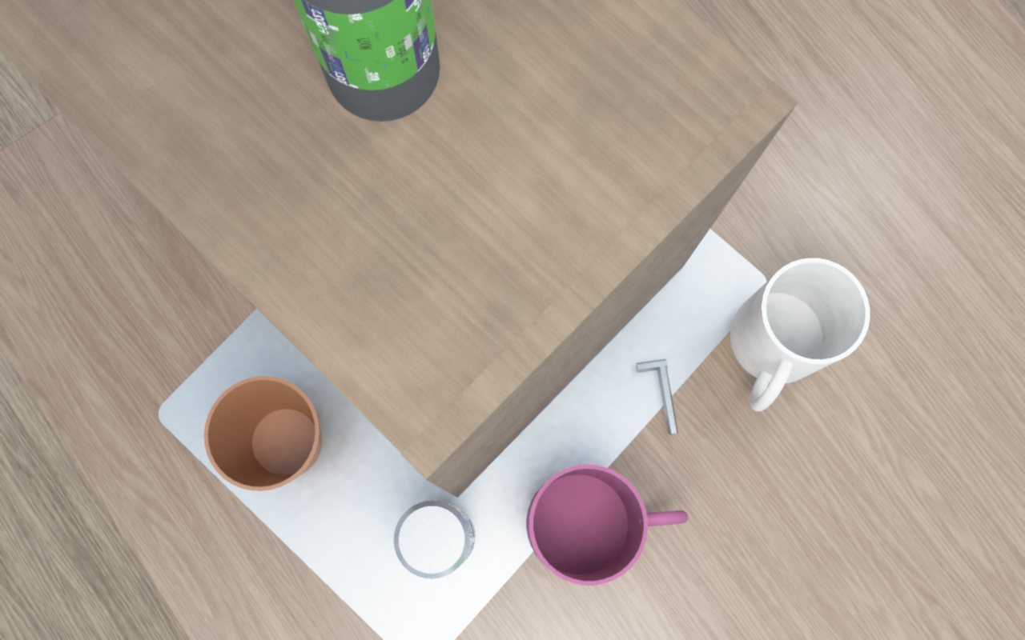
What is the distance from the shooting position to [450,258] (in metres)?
0.523

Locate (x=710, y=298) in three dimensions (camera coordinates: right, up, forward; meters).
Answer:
(0.168, 0.018, 0.880)

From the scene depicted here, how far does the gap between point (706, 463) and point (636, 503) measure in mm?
115

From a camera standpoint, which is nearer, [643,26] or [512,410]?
[643,26]

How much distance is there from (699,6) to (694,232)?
35.1cm

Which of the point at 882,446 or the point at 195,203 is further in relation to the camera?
the point at 882,446

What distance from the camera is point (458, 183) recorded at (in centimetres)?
53.1

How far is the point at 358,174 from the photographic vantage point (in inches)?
20.93

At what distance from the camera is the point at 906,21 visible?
93.3 centimetres

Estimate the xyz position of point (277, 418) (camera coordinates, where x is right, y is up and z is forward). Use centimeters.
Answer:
(-19.4, -8.1, 85.4)

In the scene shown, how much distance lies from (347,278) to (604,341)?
1.069 ft

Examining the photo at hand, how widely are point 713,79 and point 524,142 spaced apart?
10.5cm

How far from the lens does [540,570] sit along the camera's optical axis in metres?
0.837

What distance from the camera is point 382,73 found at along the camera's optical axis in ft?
1.579

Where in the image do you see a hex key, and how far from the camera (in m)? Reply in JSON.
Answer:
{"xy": [664, 390], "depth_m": 0.857}

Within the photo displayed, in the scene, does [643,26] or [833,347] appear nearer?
[643,26]

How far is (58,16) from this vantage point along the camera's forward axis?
54.7cm

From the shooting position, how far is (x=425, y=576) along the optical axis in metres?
0.707
